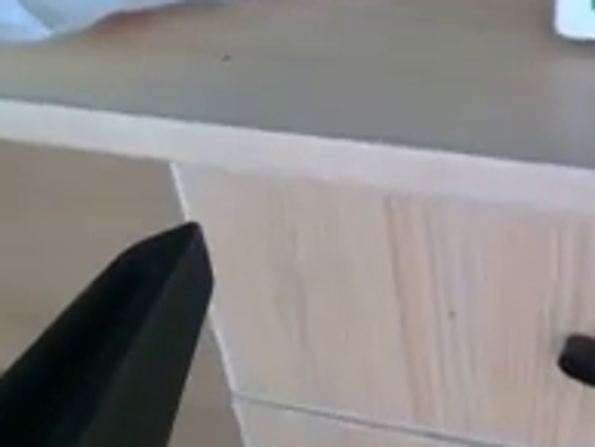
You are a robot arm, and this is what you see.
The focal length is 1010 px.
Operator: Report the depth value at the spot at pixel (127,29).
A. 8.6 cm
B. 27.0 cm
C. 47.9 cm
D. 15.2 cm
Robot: C. 47.9 cm
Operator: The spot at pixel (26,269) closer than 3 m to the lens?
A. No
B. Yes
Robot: B. Yes
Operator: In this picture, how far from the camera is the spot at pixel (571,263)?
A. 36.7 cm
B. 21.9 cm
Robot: A. 36.7 cm
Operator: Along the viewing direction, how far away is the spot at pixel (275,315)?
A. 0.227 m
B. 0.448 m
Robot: B. 0.448 m
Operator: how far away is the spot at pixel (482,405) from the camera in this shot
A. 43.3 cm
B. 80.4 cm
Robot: A. 43.3 cm
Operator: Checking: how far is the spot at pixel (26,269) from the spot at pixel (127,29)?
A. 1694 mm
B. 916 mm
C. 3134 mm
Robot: B. 916 mm
